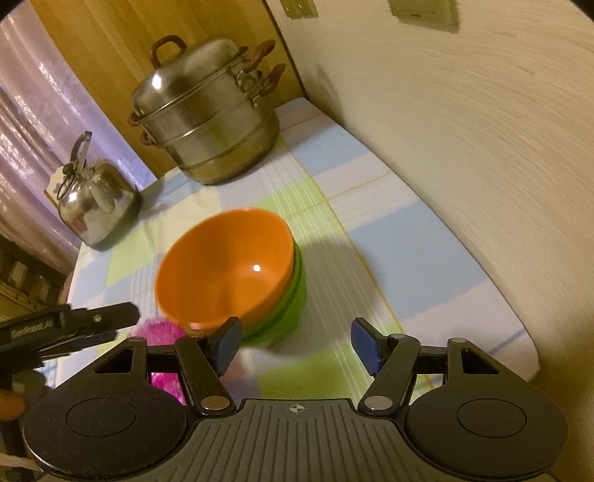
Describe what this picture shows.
A black gripper reaches over a table with a checked cloth, holding an orange bowl together with a green one, a shiny metal kettle, a lidded stacked metal pot and something fluffy and pink.
What's the camera depth reading for pixel column 296, row 126 in centimetres? Use a full sentence.
Relative to the camera, pixel column 296, row 126 sits at a depth of 60.9 cm.
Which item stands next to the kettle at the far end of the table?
The stacked metal pot
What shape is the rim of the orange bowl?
Round
Depth estimate for the orange bowl at column 227, row 271, please. [centimetres] Use a full sentence.
The camera's distance to the orange bowl at column 227, row 271 comes out to 33.6 cm.
